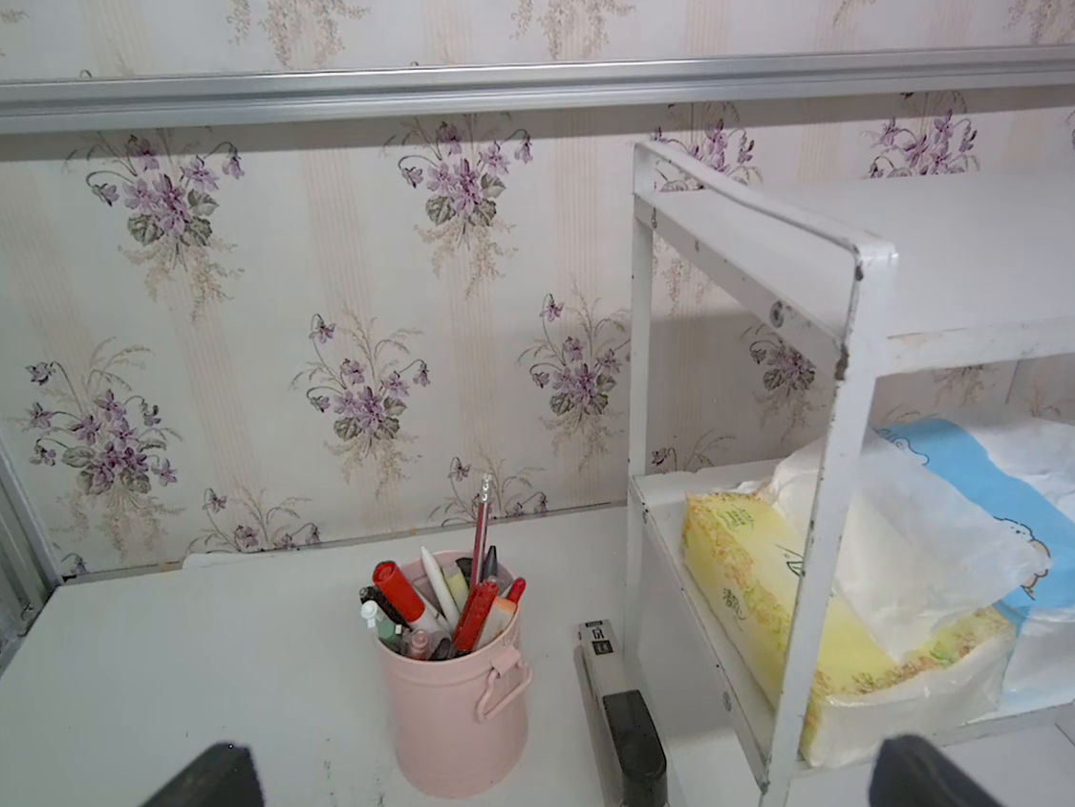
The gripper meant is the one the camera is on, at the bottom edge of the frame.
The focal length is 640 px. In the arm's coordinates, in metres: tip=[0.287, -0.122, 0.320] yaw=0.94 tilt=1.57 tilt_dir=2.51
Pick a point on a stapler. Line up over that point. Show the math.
Stapler: pixel (631, 744)
Where the gripper would land: below the picture
Gap right in the picture ~ 0.039 m
Gap up in the picture ~ 0.193 m
Picture right, in the arm's axes = (cos(yaw), sin(yaw)) = (cos(0.94), sin(0.94)) = (0.590, 0.808)
Picture up, in the arm's axes = (-sin(yaw), cos(yaw)) = (-0.808, 0.590)
Move = gap right * picture right + gap up * picture up = 0.039 * (0.590, 0.808) + 0.193 * (-0.808, 0.590) = (-0.133, 0.145) m
New position = tip + move = (0.287, -0.122) + (-0.133, 0.145) = (0.154, 0.023) m
Distance to move = sqrt((-0.133)**2 + 0.145**2) = 0.197 m
Lined up before moving (within 0.02 m)? 0.197 >= 0.02, so no
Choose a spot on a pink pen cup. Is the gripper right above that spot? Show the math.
Pink pen cup: pixel (451, 713)
Where the gripper would land: below the picture
Gap right in the picture ~ -0.068 m
Gap up in the picture ~ 0.200 m
Picture right, in the arm's axes = (cos(yaw), sin(yaw)) = (cos(0.94), sin(0.94)) = (0.590, 0.808)
Picture up, in the arm's axes = (-sin(yaw), cos(yaw)) = (-0.808, 0.590)
Move = gap right * picture right + gap up * picture up = -0.068 * (0.590, 0.808) + 0.200 * (-0.808, 0.590) = (-0.202, 0.063) m
New position = tip + move = (0.287, -0.122) + (-0.202, 0.063) = (0.085, -0.059) m
Distance to move = sqrt((-0.202)**2 + 0.063**2) = 0.212 m
Lined up (within 0.02 m)? 0.212 >= 0.02, so no
